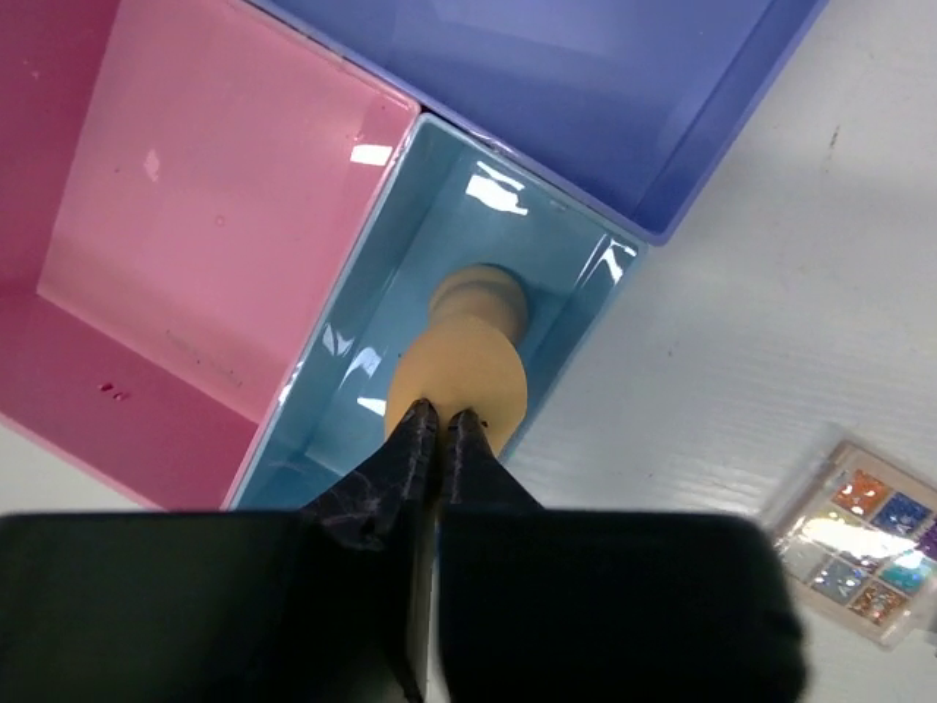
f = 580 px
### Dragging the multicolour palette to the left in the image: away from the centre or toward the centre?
toward the centre

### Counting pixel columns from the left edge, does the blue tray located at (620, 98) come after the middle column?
yes

